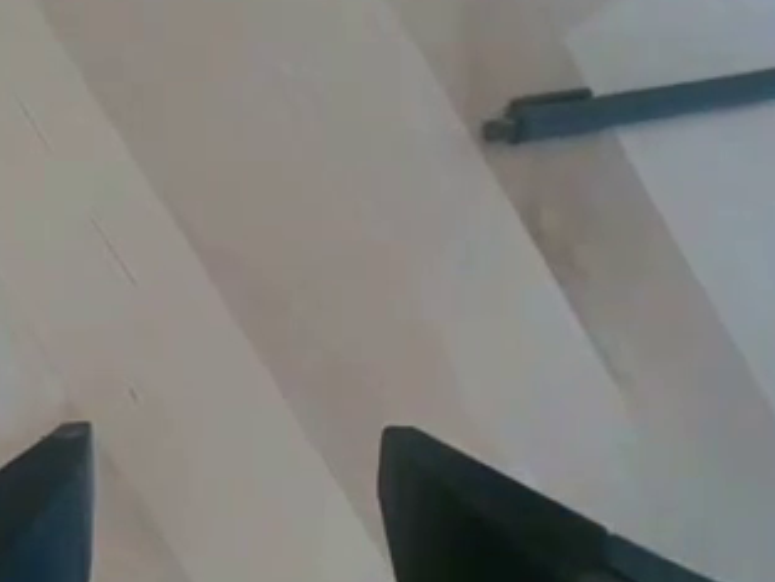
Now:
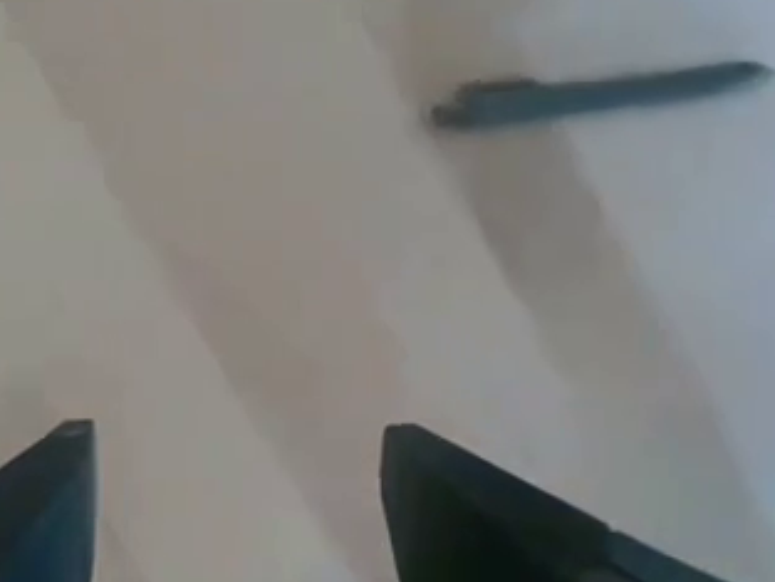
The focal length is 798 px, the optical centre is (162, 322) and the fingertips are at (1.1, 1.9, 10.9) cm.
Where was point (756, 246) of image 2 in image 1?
out of view
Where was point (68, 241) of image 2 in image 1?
[118, 253]
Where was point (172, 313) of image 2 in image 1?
[219, 323]
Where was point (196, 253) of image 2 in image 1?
[244, 266]
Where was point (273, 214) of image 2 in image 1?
[321, 229]
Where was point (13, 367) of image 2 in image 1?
[64, 378]
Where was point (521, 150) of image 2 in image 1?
[574, 162]
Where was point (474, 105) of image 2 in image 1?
[523, 118]
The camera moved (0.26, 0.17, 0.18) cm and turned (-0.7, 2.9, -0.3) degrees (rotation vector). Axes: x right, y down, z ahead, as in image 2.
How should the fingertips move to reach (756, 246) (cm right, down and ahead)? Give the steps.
In image 1: out of view, so can't triangulate
Depth ≈ 27.1 cm
Right of the camera ≈ 20.4 cm
Down from the camera ≈ -2.6 cm
From the fingertips = (right, down, depth) − fingertips = (20.4, -2.6, 27.1) − (1.1, 1.9, 10.9) = (19.3, -4.5, 16.2) cm
Between the fingers? no
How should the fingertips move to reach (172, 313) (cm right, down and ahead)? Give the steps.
In image 1: (219, 323)
Lens distortion: small
With the camera's turn undone = (219, 323) rotated by (0.7, -2.9, 0.3) degrees = (179, 313)
Parallax in x = 179 − 172 = 7 px, too small to triangulate
Depth ≈ 20.2 cm
Right of the camera = (x − centre x) × depth / focal length = (172 − 162) × 20.2 / 798 = 0.3 cm
Down from the camera = (y − centre y) × depth / focal length = (313 − 322) × 20.2 / 798 = -0.2 cm
From the fingertips = (right, down, depth) − fingertips = (0.3, -0.2, 20.2) − (1.1, 1.9, 10.9) = (-0.8, -2.1, 9.3) cm
Between the fingers? no
